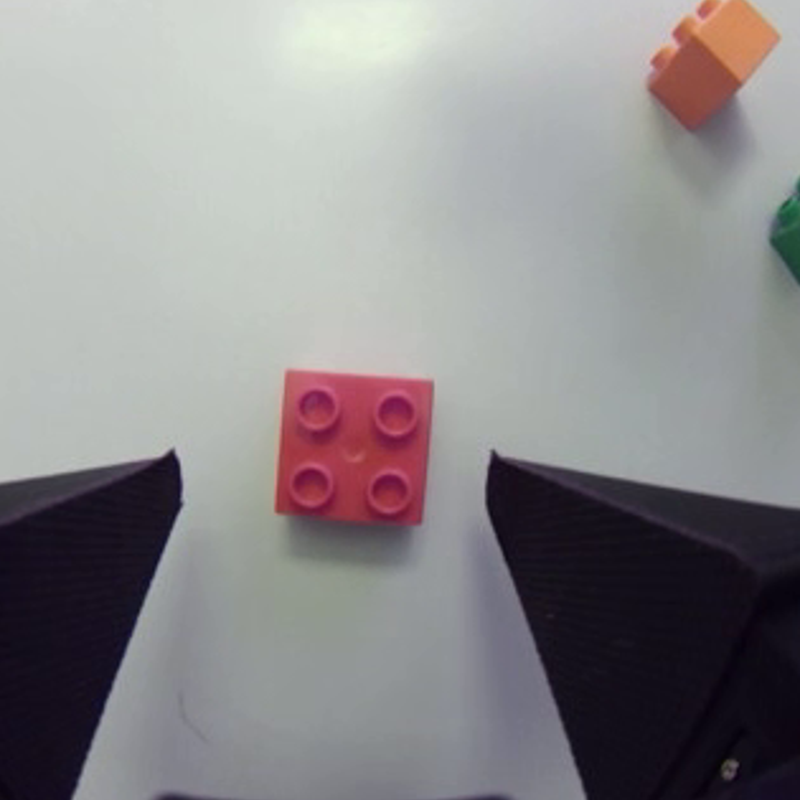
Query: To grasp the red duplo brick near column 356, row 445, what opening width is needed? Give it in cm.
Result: I'd say 3.1 centimetres.
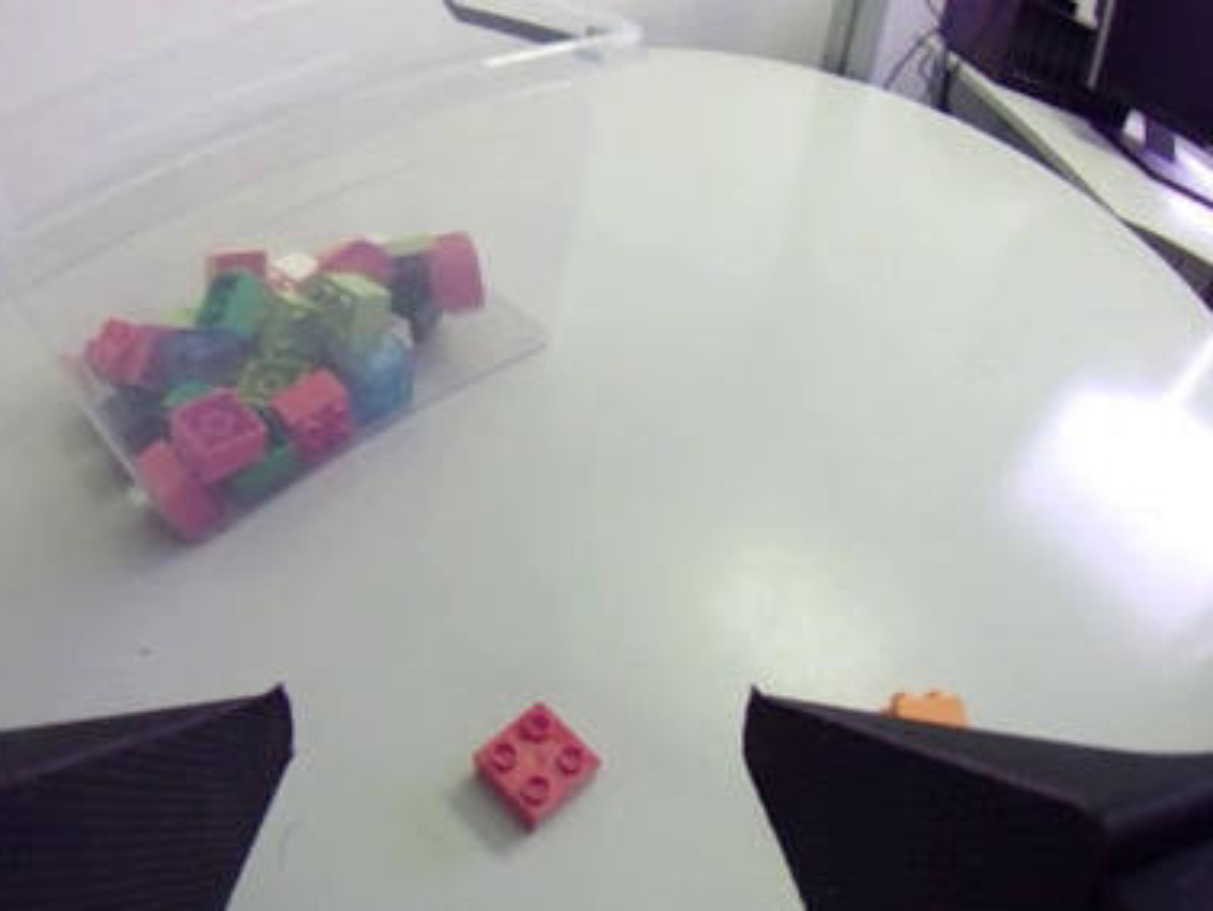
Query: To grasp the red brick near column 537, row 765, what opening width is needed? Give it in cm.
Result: I'd say 3.4 centimetres.
